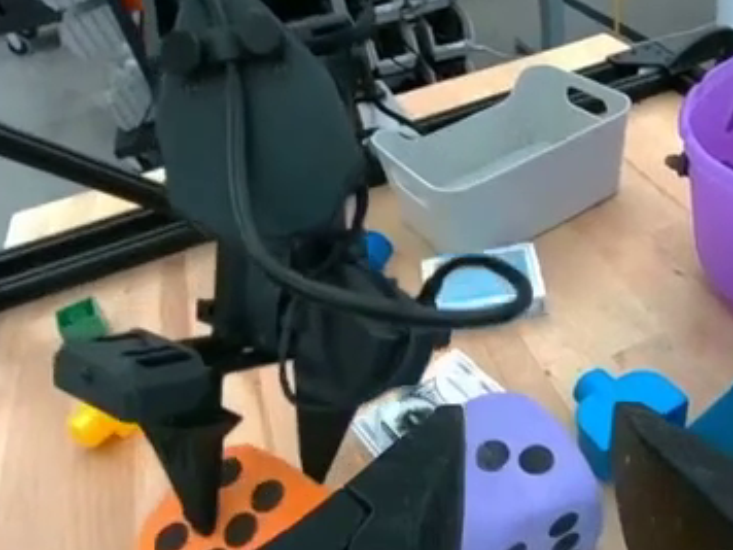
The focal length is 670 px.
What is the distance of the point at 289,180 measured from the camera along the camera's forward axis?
0.227 meters

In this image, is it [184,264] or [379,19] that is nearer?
[184,264]

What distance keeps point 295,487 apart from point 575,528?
0.142 meters

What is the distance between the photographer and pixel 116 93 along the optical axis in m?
2.781

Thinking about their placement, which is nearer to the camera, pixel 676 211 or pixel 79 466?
pixel 79 466

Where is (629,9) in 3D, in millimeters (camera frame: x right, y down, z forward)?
(1205, -1220, 2955)

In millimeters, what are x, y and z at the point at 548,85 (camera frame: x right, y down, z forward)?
(175, -180, 623)

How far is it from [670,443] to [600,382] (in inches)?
12.73

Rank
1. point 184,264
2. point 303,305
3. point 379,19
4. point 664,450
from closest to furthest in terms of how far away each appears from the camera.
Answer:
point 664,450, point 303,305, point 184,264, point 379,19

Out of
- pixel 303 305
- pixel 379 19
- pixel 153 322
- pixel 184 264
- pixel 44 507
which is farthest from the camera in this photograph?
pixel 379 19

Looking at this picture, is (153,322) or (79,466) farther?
(153,322)

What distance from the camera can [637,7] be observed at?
2.937 meters

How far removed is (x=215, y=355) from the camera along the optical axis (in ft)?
0.957

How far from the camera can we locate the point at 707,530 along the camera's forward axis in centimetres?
6.4

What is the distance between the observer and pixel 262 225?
0.758 feet

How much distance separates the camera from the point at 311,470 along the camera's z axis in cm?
37.3

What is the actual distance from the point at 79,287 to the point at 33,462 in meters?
0.205

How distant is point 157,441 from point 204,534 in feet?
0.169

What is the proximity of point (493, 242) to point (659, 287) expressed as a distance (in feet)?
0.447

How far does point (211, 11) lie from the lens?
22.3cm

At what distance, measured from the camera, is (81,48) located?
263.0cm

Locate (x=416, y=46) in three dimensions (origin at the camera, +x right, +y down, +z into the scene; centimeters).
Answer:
(17.7, -75.4, 224.0)

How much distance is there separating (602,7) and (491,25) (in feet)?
1.742
